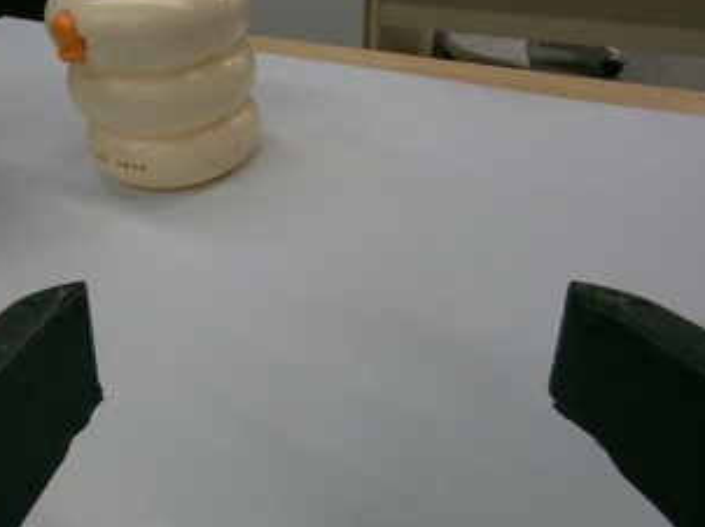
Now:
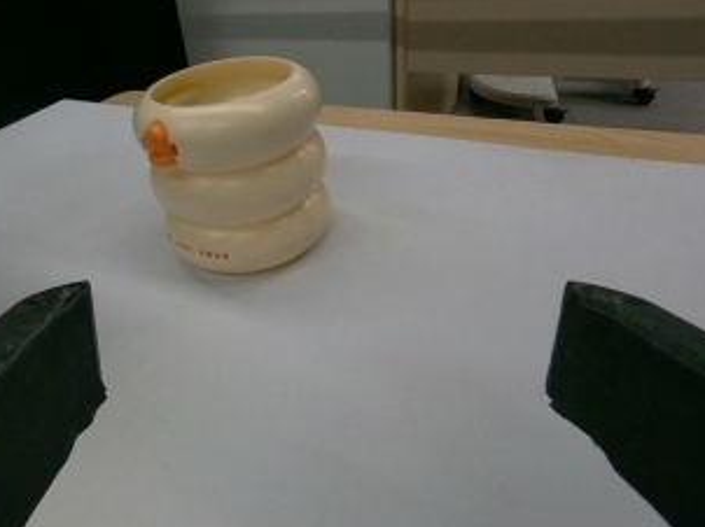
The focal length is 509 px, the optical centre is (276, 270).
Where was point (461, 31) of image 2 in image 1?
out of view
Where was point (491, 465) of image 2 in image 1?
[382, 372]
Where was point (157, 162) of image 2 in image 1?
[67, 58]
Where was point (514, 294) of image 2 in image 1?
[433, 219]
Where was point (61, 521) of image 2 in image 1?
out of view
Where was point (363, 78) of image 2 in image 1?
[335, 28]
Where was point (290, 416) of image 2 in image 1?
[191, 323]
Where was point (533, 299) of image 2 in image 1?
[451, 224]
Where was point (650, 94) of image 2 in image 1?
[618, 66]
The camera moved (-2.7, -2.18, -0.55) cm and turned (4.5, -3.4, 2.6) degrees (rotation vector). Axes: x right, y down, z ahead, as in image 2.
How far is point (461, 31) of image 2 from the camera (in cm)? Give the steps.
Match in image 1: out of view, so can't triangulate
Depth by eye ≈ 130.2 cm
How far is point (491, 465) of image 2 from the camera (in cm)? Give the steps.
Match in image 1: (382, 372)
Lens distortion: small
Without the rotation = (382, 372) rotated by (-4.5, 3.4, -2.6) degrees = (422, 410)
Shift in x = 422 - 491 = -69 px
Pixels from centre = 422 - 276 = 146 px
Depth = (focal length * move right - pixels from centre * move ahead) / shift = (509 * (-2.7) - 146 * (-0.55)) / (-69) = (-1374.3 - (-80.3)) / (-69) = -1294 / (-69) = 18.8 cm
